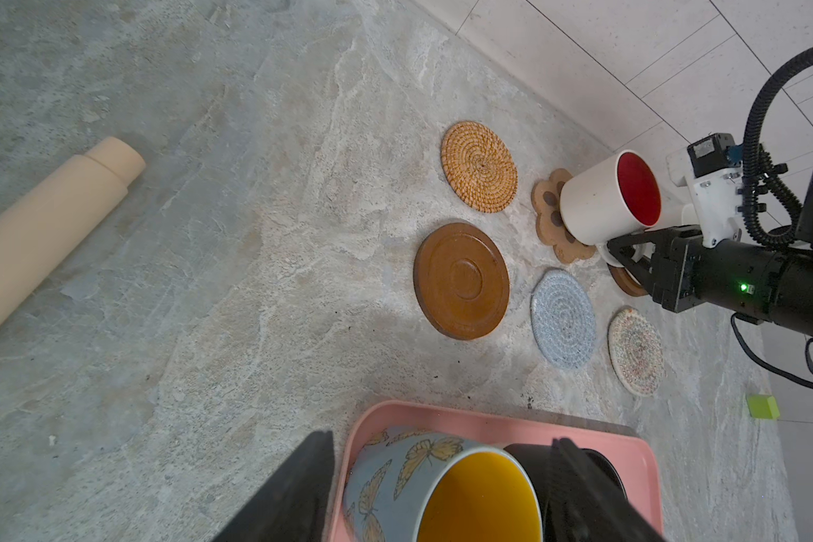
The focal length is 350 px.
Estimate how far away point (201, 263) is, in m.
0.254
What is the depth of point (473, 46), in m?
0.502
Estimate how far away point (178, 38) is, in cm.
28.6
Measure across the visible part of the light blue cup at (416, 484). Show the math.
Actual size ≈ 12.4 cm
Opposite edges: (346, 484), (531, 484)
Apparent size = 531 - 346 = 185 px
